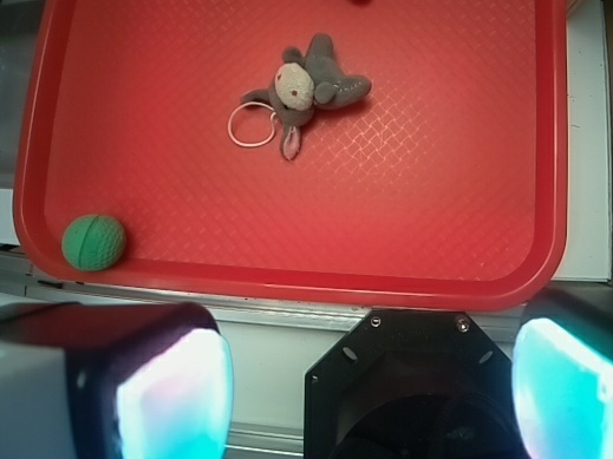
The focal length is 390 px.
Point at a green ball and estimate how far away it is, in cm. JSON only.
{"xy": [93, 241], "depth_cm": 26.6}
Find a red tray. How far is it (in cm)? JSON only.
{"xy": [471, 266], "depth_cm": 29.1}
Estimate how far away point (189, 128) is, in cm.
30.3
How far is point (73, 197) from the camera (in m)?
0.30
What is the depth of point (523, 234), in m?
0.29
